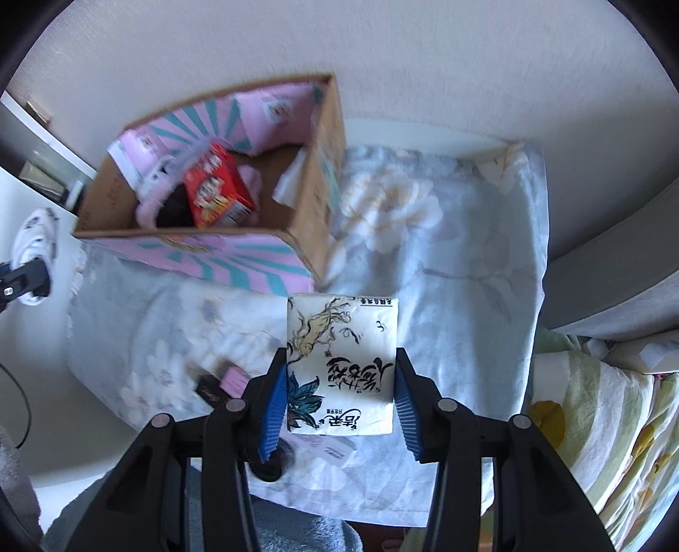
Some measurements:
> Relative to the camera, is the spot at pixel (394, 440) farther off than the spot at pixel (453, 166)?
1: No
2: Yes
1
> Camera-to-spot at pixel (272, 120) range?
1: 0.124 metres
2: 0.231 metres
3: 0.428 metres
2
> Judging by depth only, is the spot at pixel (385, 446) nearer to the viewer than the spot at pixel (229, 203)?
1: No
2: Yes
2
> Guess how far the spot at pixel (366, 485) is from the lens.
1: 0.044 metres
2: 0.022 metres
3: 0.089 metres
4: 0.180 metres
4
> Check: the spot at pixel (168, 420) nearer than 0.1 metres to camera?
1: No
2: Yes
2
